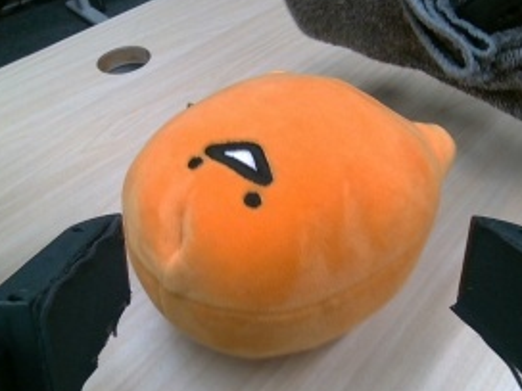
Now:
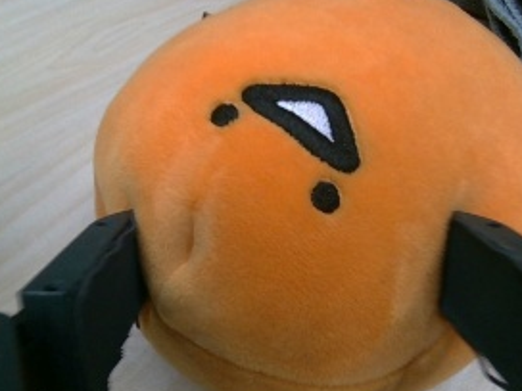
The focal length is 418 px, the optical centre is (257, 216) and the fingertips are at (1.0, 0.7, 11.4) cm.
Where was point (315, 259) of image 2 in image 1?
[248, 233]
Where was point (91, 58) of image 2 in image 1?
[111, 141]
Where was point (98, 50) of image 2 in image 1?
[116, 135]
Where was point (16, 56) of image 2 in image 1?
[57, 146]
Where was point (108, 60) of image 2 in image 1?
[124, 141]
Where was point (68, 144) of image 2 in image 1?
[100, 204]
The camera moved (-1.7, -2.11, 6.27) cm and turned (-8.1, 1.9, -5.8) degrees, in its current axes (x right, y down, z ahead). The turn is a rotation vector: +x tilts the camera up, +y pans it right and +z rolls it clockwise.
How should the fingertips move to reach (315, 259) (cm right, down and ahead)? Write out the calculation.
Match in image 1: (248, 233)
Lens distortion: small
With the camera's turn undone = (248, 233) rotated by (8.1, -1.9, 5.8) degrees = (235, 172)
Disparity in y = 172 - 259 = -87 px
Pixels from centre = 172 - 216 = -44 px
Depth = (focal length * move down - pixels from centre * move ahead) / disparity = (418 * (-2.11) - (-44) * 6.27) / (-87) = (-881.98 - (-275.88)) / (-87) = -606.1 / (-87) = 7.0 cm
Right of the camera = (x - centre x) * depth / focal length = (315 - 257) * 7.0 / 418 = 1.0 cm
Down from the camera = (y - centre y) * depth / focal length = (259 - 216) * 7.0 / 418 = 0.7 cm
From the fingertips = (right, down, depth) - fingertips = (1.0, 0.7, 7.0) - (1.0, 0.7, 11.4) = (0.0, 0.0, -4.4) cm
Between the fingers? maybe
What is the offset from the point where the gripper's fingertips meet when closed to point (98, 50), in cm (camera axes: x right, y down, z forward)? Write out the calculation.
Match in image 1: (116, 135)
Lens distortion: small
With the camera's turn undone = (116, 135) rotated by (8.1, -1.9, 5.8) degrees = (107, 55)
Disparity in x = 107 - 98 = 9 px, too small to triangulate
Depth by eye: about 23.3 cm
Right of the camera = (x - centre x) * depth / focal length = (98 - 257) * 23.3 / 418 = -8.9 cm
Down from the camera = (y - centre y) * depth / focal length = (50 - 216) * 23.3 / 418 = -9.3 cm
From the fingertips = (right, down, depth) - fingertips = (-8.9, -9.3, 23.3) - (1.0, 0.7, 11.4) = (-9.9, -10.0, 11.9) cm
Between the fingers? no
